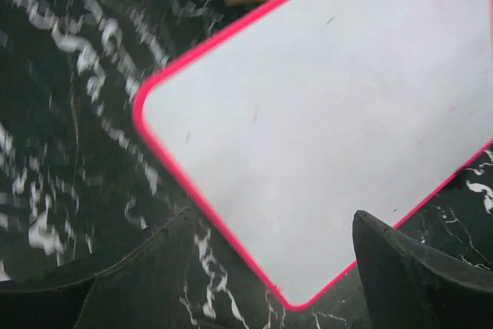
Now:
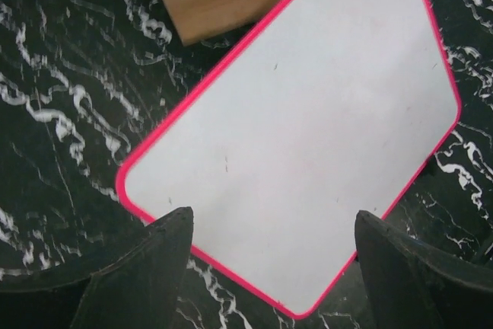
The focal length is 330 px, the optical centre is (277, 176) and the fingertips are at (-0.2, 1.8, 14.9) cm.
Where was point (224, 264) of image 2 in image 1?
[229, 228]
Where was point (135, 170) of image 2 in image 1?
[157, 92]
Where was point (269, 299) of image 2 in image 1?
[266, 280]
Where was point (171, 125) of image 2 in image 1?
[205, 53]
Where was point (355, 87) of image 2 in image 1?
[404, 70]
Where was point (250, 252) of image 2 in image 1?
[261, 220]
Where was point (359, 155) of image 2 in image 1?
[394, 144]
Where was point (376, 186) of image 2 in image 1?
[403, 185]
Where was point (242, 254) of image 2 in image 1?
[252, 220]
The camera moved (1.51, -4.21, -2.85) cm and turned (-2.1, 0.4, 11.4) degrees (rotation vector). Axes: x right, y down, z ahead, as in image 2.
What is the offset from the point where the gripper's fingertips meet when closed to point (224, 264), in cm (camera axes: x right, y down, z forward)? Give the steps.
Same point in image 1: (229, 228)
Lens distortion: small
Corrected for the turn = (229, 228) rotated by (2.1, -0.4, -11.4) degrees = (237, 224)
Parallax in y = 224 - 264 = -40 px
Pixels from centre = 224 - 176 = 48 px
Depth = (focal length * move down - pixels from centre * move ahead) / parallax = (330 * (-4.21) - 48 * (-2.85)) / (-40) = (-1389.3 - (-136.8)) / (-40) = -1252.5 / (-40) = 31.3 cm
Right of the camera = (x - centre x) * depth / focal length = (224 - 277) * 31.3 / 330 = -5.0 cm
Down from the camera = (y - centre y) * depth / focal length = (264 - 176) * 31.3 / 330 = 8.3 cm
Offset = (right, down, depth) - fingertips = (-5.0, 8.3, 31.3) - (-0.2, 1.8, 14.9) = (-4.8, 6.5, 16.4) cm
Would the fingertips close on that exact spot? no
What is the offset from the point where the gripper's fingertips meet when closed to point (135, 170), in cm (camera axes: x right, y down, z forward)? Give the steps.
Same point in image 1: (157, 92)
Lens distortion: small
Corrected for the turn = (157, 92) rotated by (2.1, -0.4, -11.4) degrees = (138, 105)
Parallax in y = 105 - 170 = -65 px
Pixels from centre = 105 - 176 = -71 px
Depth = (focal length * move down - pixels from centre * move ahead) / parallax = (330 * (-4.21) - (-71) * (-2.85)) / (-65) = (-1389.3 - 202.35) / (-65) = -1591.65 / (-65) = 24.5 cm
Right of the camera = (x - centre x) * depth / focal length = (135 - 277) * 24.5 / 330 = -10.5 cm
Down from the camera = (y - centre y) * depth / focal length = (170 - 176) * 24.5 / 330 = -0.4 cm
Offset = (right, down, depth) - fingertips = (-10.5, -0.4, 24.5) - (-0.2, 1.8, 14.9) = (-10.3, -2.2, 9.6) cm
Would the fingertips close on that exact spot? no
